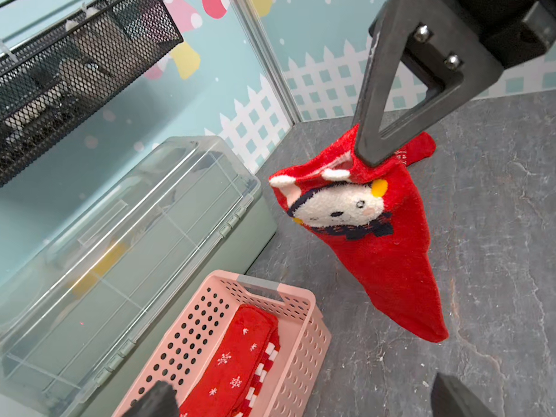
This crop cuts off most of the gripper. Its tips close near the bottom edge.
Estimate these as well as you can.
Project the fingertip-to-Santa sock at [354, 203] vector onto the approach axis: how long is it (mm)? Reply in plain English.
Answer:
The Santa sock at [354, 203]: 115 mm.
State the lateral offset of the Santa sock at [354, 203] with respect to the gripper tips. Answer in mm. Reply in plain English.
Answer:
Roughly 32 mm right.
